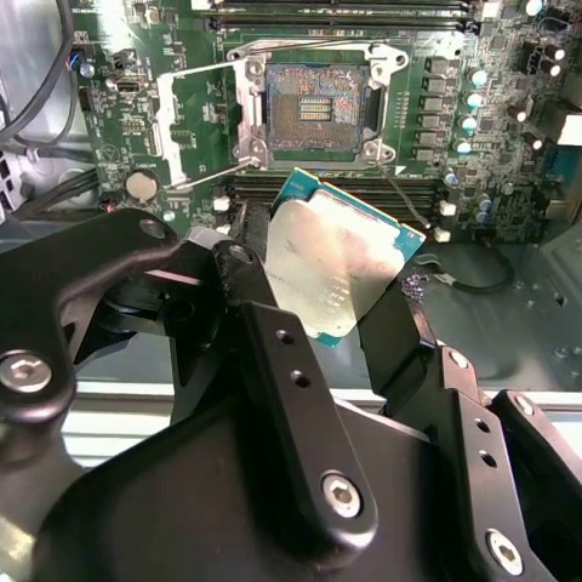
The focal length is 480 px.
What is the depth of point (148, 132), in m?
0.300
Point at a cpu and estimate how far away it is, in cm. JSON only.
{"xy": [335, 273], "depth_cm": 14.3}
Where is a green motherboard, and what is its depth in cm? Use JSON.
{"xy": [486, 135], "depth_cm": 29.6}
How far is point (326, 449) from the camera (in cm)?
6.9
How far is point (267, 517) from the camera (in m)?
0.064
